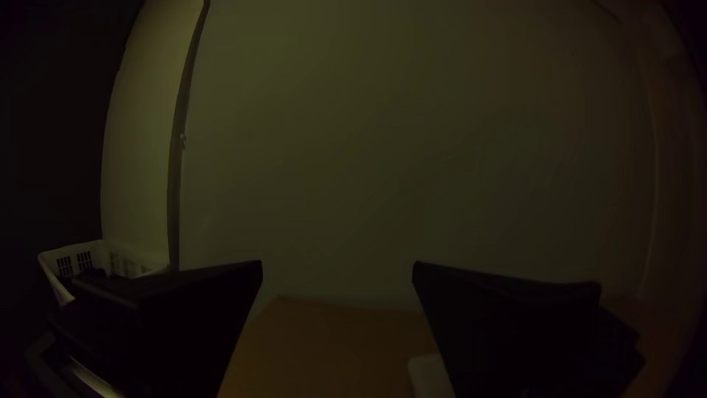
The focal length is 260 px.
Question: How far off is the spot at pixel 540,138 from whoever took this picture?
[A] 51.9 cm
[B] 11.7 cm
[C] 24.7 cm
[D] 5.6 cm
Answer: [A] 51.9 cm

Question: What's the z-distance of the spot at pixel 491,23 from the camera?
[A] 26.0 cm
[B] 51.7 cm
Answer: [B] 51.7 cm

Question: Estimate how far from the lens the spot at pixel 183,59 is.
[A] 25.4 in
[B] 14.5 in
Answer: [A] 25.4 in

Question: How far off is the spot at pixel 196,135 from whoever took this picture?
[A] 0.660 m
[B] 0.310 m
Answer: [A] 0.660 m

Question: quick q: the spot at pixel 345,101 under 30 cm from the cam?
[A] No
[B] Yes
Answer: [A] No

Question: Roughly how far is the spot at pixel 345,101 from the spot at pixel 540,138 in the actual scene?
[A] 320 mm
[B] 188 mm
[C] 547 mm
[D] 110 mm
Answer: [C] 547 mm

